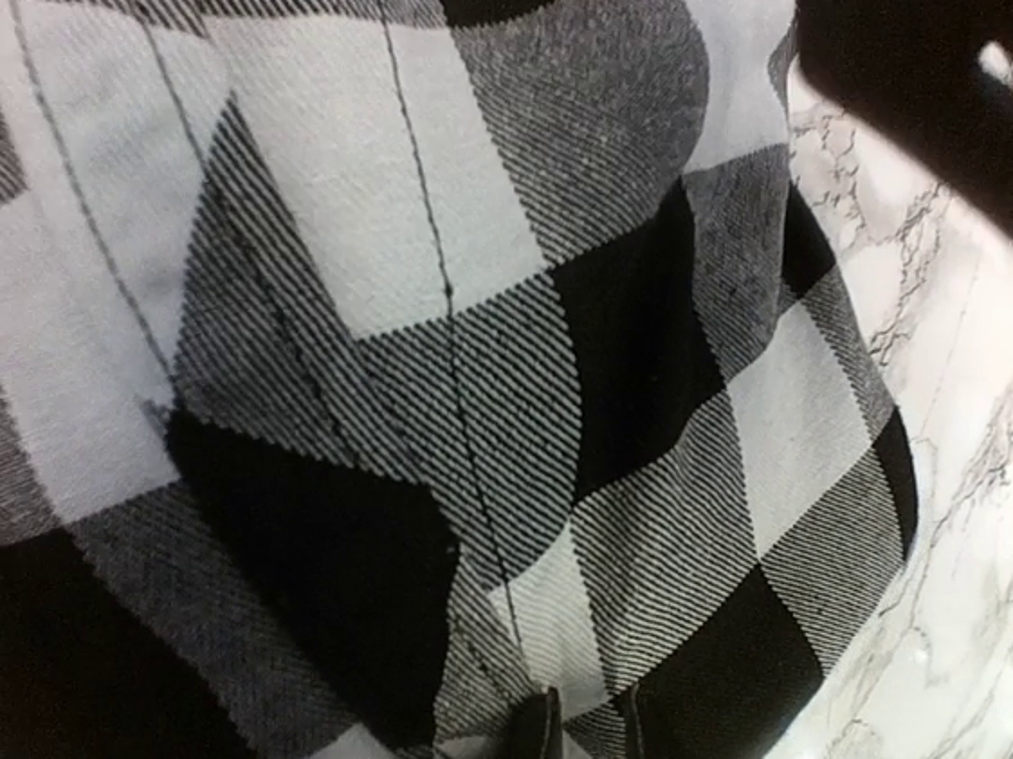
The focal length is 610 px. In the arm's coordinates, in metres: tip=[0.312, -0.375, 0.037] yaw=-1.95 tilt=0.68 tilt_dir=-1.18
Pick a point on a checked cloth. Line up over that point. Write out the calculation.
Checked cloth: pixel (442, 390)
Where the gripper would land: (593, 719)
Gap right in the picture ≈ -0.026 m
Gap up in the picture ≈ 0.055 m
Picture right, in the arm's axes = (cos(yaw), sin(yaw)) = (cos(-1.95), sin(-1.95)) = (-0.370, -0.929)
Picture up, in the arm's axes = (-sin(yaw), cos(yaw)) = (0.929, -0.370)
Move = gap right × picture right + gap up × picture up = -0.026 × (-0.370, -0.929) + 0.055 × (0.929, -0.370) = (0.061, 0.004) m
Goal = tip + move = (0.312, -0.375) + (0.061, 0.004) = (0.373, -0.371) m
Distance to move = √(0.061² + 0.004²) = 0.061 m
Lined up before the move (within 0.02 m)? 0.061 ≥ 0.02, so no
